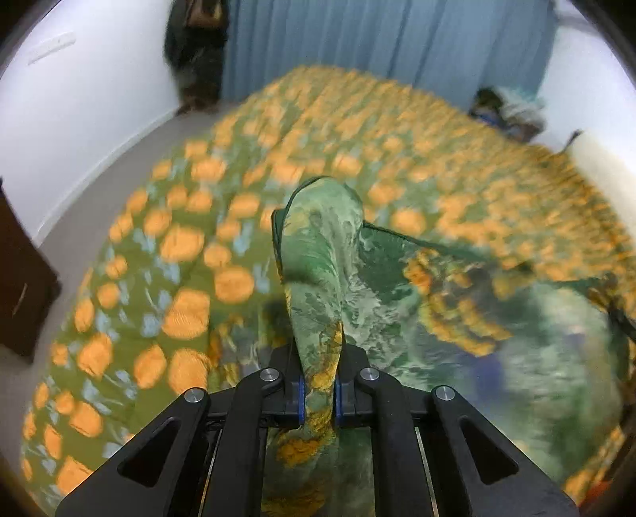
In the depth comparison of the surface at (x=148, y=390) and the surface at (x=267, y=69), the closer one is the surface at (x=148, y=390).
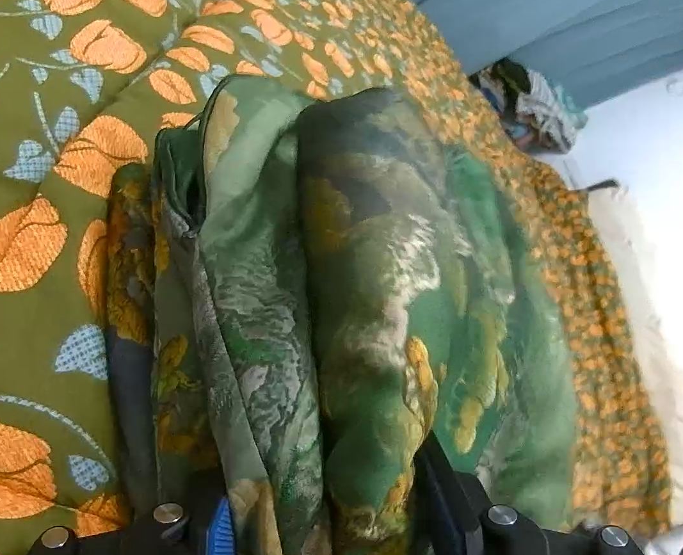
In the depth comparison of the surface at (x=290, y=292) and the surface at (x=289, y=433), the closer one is the surface at (x=289, y=433).
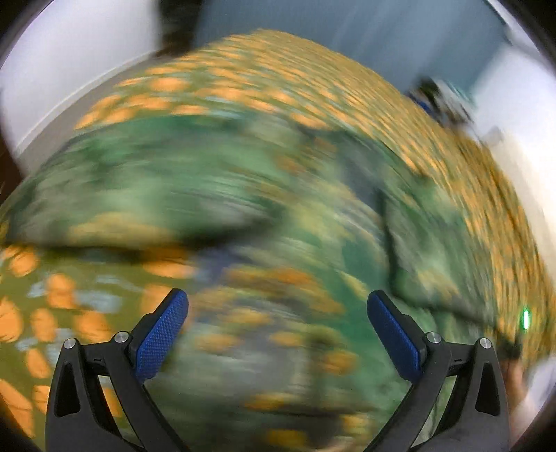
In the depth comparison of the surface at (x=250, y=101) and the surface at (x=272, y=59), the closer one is the surface at (x=250, y=101).
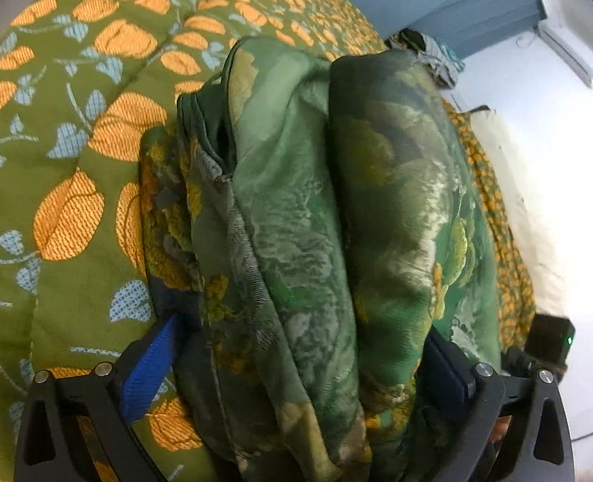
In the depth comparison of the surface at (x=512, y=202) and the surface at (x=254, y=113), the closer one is the surface at (x=254, y=113).
